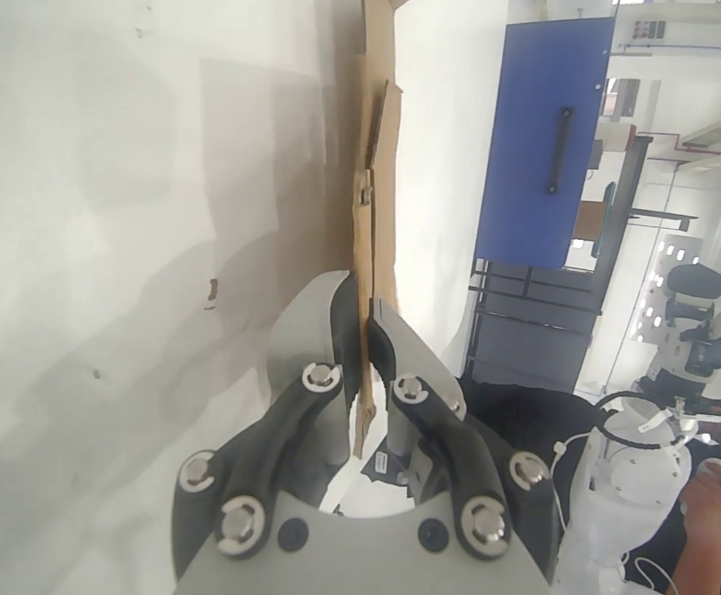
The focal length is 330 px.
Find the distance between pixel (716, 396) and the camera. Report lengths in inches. 12.0 inches
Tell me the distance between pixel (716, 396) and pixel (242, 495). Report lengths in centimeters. 46.0 centimeters
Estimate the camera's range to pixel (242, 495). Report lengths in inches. 2.5 inches
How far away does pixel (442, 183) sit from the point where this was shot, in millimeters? 345 millimeters
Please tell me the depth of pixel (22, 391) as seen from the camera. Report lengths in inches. 3.1 inches
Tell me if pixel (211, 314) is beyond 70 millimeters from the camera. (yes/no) Yes
